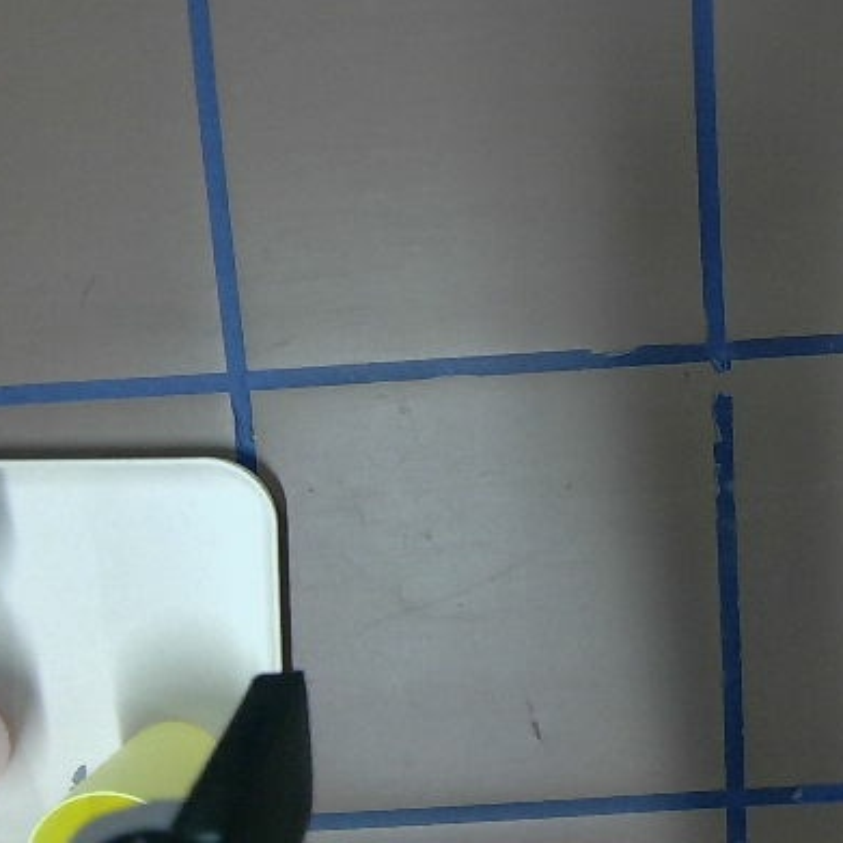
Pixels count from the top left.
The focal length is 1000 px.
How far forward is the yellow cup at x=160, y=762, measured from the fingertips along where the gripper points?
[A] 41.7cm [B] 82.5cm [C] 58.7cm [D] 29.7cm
D
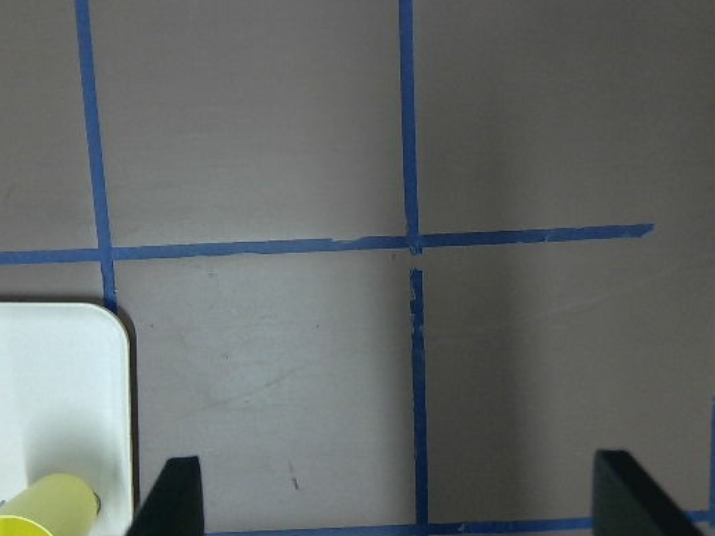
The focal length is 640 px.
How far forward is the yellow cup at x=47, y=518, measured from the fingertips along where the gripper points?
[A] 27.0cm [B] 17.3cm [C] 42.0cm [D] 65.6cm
A
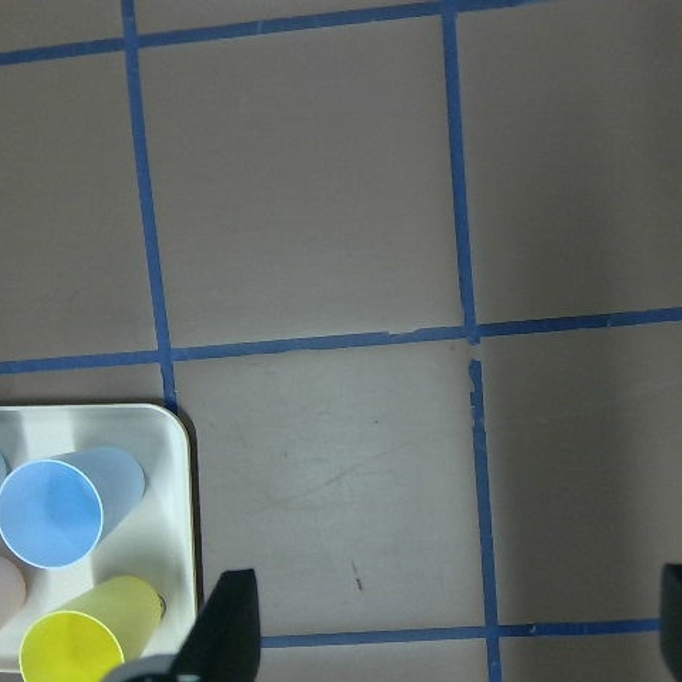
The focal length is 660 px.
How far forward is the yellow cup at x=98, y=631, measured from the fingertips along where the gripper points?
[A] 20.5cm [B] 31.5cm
B
